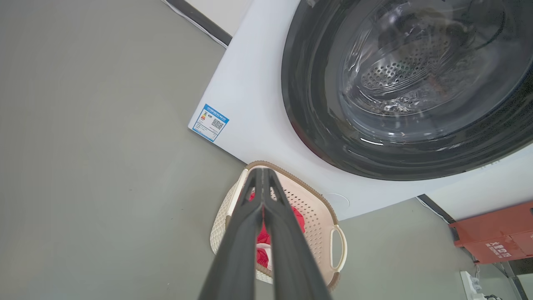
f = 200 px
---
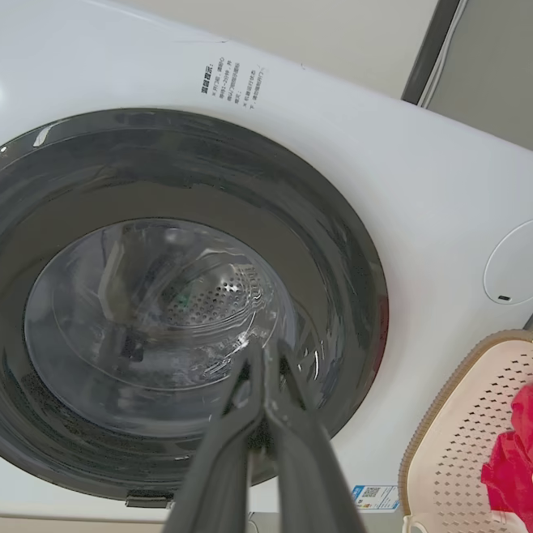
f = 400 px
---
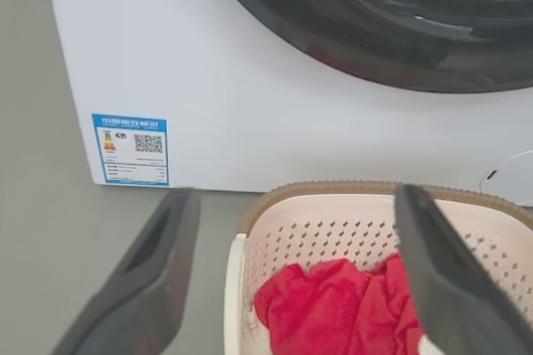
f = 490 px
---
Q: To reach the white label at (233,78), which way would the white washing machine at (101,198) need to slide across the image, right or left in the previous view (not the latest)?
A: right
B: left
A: A
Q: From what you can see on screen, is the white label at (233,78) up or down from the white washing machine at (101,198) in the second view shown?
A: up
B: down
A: A
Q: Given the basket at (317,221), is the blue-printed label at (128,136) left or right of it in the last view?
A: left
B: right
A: A
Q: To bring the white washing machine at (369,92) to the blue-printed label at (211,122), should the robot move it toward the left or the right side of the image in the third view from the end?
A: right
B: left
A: B
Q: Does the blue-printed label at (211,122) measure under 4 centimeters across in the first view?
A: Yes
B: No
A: B
